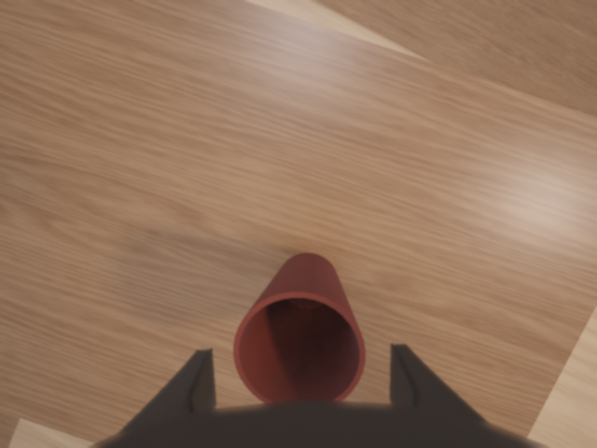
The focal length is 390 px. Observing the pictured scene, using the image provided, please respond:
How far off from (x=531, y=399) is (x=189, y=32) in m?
0.384

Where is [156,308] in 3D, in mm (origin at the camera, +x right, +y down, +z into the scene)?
(-116, 69, 320)

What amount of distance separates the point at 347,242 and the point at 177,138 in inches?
5.88

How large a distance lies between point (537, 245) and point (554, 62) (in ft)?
3.026

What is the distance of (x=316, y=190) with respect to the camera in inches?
11.49

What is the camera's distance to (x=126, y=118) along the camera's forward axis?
0.953ft

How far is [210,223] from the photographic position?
0.992ft

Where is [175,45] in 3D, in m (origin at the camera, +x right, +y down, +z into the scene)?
(-0.087, -0.127, 0.278)

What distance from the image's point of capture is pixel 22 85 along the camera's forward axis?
29.1cm

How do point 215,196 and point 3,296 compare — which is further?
point 3,296

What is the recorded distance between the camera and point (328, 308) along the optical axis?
292 millimetres

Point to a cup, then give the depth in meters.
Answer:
(300, 336), 0.270 meters

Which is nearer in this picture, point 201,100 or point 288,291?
point 288,291

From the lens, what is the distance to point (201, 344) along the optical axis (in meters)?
0.323

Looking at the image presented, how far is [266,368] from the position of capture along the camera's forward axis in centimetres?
22.5

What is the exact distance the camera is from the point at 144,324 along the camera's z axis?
12.72 inches

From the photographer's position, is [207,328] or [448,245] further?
[207,328]

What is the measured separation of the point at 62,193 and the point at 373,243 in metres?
0.245
